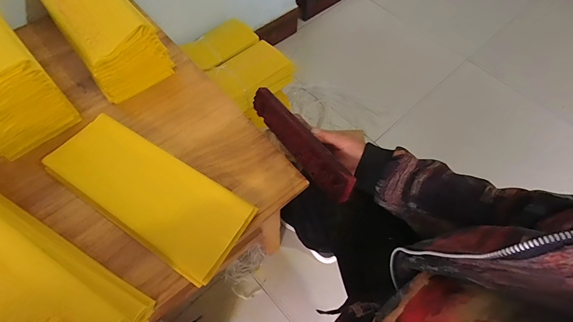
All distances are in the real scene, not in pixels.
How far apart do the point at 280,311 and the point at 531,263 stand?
0.745 m

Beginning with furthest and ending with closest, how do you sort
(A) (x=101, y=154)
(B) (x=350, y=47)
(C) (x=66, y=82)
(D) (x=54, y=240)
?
(B) (x=350, y=47) > (C) (x=66, y=82) > (A) (x=101, y=154) > (D) (x=54, y=240)

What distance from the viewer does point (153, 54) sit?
56.4 centimetres

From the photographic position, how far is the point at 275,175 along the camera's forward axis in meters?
0.511

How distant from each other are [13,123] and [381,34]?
1.452 meters

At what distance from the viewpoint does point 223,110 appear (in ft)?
1.853

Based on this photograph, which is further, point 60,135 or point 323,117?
point 323,117

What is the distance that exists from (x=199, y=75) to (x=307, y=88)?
611mm

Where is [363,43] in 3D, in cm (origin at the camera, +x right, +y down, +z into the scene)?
(38.2, -58.4, 155.8)

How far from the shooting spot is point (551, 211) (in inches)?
11.70

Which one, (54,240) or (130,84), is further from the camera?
(130,84)

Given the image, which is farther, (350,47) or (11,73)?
(350,47)

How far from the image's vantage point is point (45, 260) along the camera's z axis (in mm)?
356

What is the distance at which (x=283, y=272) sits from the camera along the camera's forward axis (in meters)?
0.870

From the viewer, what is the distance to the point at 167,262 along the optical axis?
43.5 centimetres

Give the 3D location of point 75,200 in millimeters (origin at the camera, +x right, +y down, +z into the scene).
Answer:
(-331, 62, 494)

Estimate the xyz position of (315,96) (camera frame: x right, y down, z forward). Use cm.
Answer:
(10.8, -23.4, 115.0)

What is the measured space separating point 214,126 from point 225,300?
51.0 cm

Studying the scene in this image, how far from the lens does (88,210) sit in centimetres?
48.7

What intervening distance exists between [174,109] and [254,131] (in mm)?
154

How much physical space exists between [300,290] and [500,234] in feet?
2.219

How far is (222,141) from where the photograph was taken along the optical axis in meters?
0.541

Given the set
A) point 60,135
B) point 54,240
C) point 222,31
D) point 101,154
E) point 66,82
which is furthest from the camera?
point 222,31
